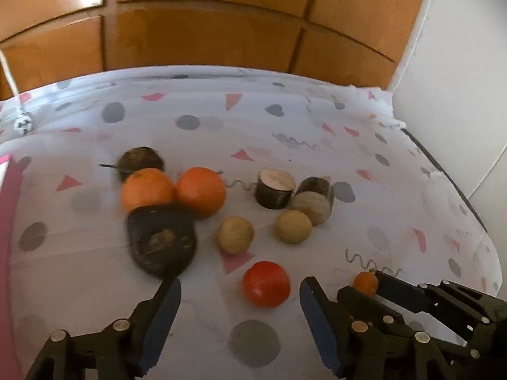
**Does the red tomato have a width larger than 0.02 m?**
yes

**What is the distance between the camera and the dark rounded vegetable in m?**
0.134 m

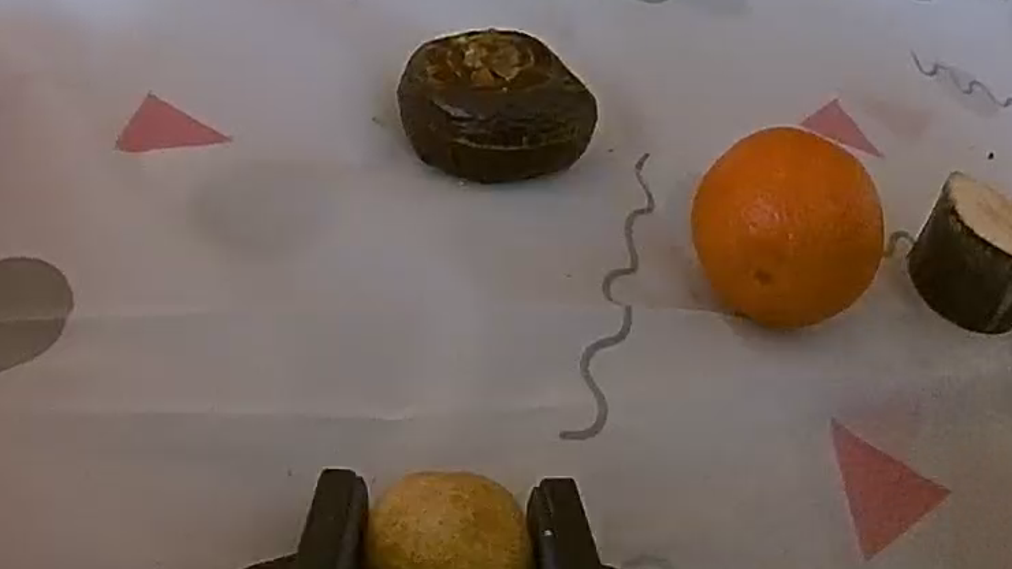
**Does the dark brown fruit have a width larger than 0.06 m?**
no

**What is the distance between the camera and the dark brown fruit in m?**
0.173 m

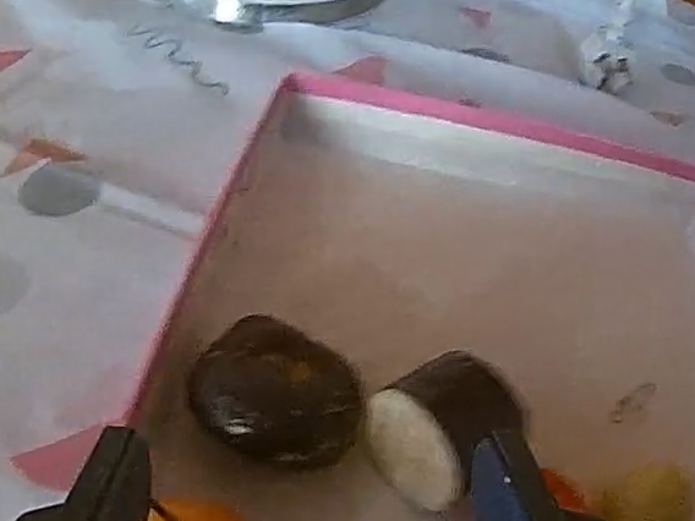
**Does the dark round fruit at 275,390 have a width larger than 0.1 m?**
no

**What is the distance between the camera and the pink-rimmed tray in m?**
0.269 m

